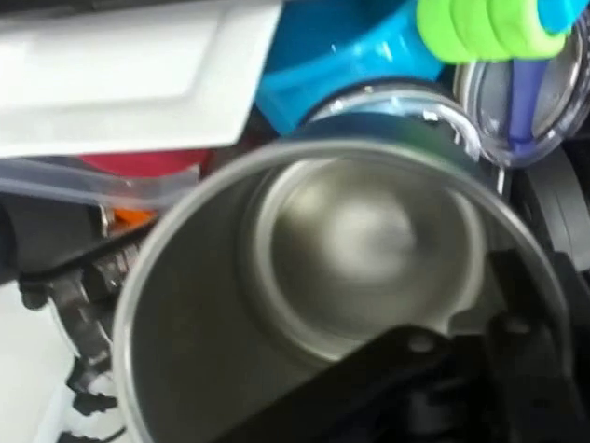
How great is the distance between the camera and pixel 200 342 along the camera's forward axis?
0.618 ft

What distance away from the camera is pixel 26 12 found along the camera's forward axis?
1.245 feet

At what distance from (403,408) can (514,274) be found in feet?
0.17

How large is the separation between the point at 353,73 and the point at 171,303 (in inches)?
5.86

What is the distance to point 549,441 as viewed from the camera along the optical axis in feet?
0.28

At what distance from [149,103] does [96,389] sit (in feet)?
1.70

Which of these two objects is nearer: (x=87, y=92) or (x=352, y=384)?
(x=352, y=384)

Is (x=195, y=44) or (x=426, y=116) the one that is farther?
(x=195, y=44)

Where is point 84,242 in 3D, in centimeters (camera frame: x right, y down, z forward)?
(-15.6, 1.5, 55.5)

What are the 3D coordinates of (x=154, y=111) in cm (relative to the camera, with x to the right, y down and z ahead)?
(-6.0, -4.8, 31.4)

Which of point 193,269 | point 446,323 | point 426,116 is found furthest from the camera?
point 426,116

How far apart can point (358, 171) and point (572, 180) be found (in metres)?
0.17

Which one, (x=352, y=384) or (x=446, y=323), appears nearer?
(x=352, y=384)

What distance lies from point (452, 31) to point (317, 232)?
105 millimetres

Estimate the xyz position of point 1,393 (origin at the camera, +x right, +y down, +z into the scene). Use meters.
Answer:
(-0.254, 0.151, 0.658)

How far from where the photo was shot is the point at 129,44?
0.36 meters

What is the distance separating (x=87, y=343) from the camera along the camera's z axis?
0.52 meters

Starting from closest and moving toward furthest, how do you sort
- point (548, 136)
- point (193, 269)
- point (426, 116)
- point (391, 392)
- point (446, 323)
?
1. point (391, 392)
2. point (193, 269)
3. point (446, 323)
4. point (426, 116)
5. point (548, 136)

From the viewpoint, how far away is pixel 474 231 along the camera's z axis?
0.656ft

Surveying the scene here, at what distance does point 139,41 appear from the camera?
35.7 centimetres

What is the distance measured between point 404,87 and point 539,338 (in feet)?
0.60

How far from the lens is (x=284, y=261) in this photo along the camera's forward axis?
0.697ft

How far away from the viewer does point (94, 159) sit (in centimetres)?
38.9
